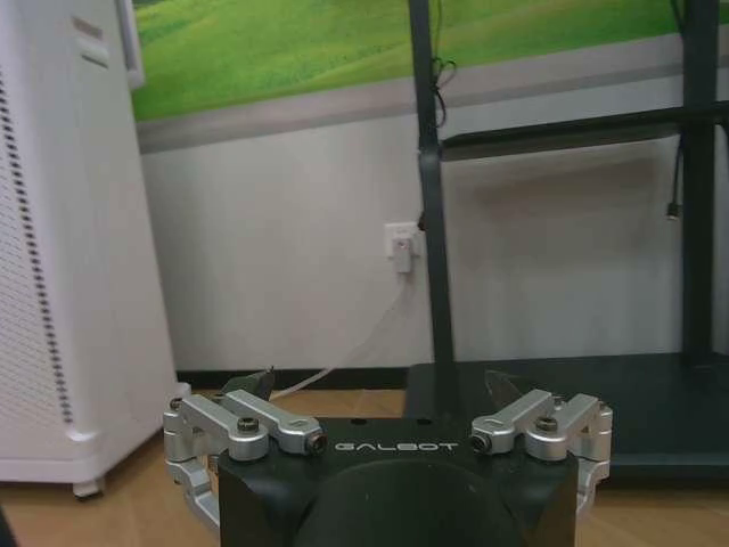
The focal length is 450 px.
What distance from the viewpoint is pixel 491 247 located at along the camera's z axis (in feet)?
3.553

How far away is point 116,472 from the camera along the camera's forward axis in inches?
35.45

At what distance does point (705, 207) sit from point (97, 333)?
1.181m

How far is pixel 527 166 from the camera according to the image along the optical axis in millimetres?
1032

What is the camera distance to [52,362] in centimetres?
75.0

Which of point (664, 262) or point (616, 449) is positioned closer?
point (616, 449)

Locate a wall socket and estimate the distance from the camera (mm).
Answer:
(391, 231), 1119 mm

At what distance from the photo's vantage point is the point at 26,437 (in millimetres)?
781

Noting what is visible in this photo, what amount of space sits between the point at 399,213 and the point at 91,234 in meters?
0.667

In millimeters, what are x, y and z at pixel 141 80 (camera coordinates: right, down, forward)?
(-582, -526, 1191)

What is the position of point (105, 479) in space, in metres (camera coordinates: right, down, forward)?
(-0.504, 0.407, 0.881)

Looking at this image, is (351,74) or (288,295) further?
(288,295)

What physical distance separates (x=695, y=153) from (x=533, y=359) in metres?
0.539

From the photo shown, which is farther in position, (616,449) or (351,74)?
(351,74)

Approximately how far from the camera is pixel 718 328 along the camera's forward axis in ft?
3.080

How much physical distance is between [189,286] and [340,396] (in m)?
0.528

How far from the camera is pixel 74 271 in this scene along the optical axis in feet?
2.507

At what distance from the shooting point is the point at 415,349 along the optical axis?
1.160 m
